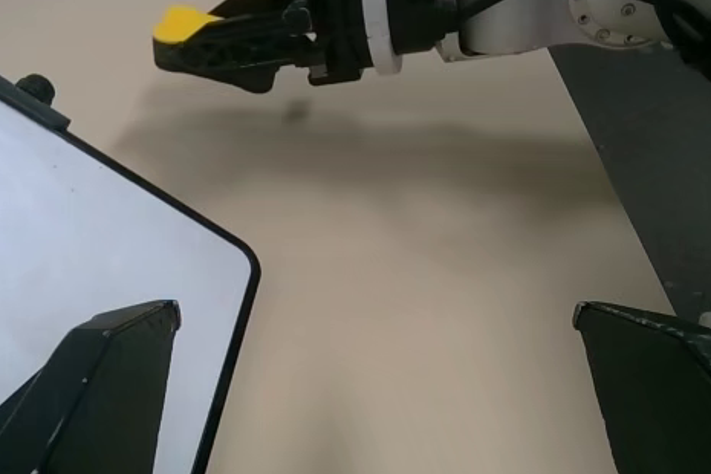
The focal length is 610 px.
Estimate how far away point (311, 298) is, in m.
0.255
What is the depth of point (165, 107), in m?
0.360
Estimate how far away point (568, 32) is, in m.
0.264
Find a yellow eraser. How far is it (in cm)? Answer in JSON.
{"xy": [182, 22], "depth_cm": 29.3}
